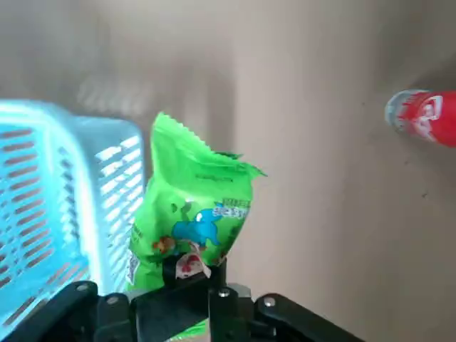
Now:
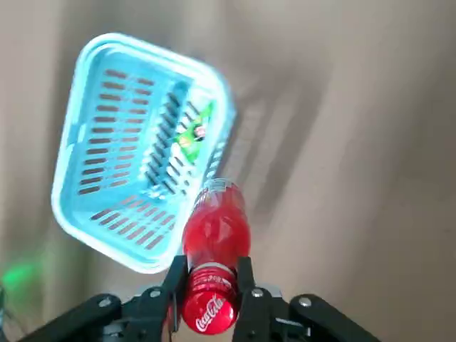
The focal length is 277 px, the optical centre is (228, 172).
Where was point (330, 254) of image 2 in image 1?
[307, 255]
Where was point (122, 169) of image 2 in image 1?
[37, 241]
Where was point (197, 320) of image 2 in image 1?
moved
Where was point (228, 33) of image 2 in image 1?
[94, 37]
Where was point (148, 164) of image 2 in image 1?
[70, 221]
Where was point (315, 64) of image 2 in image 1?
[210, 43]
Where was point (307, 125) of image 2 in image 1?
[228, 119]
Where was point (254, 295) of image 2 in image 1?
on the gripper
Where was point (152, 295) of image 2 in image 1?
on the gripper
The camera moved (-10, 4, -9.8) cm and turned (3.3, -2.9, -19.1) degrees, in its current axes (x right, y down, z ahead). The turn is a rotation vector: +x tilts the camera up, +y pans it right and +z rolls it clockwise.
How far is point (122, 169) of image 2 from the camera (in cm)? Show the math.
In image 1: (37, 241)
Lens distortion: small
With the camera's turn undone = (37, 241) rotated by (-3.3, 2.9, 19.1) degrees = (41, 192)
Shift in x = 41 - 122 = -81 px
Pixels from centre = 41 - 228 = -187 px
Depth = (focal length × move right - pixels from centre × move ahead) / shift = (277 × (-10) - (-187) × (-9.8)) / (-81) = (-2770 - 1832.6) / (-81) = -4602.6 / (-81) = 56.8 cm
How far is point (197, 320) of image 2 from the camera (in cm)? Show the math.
In image 1: it moved, so can't triangulate
Estimated depth ≈ 12.3 cm
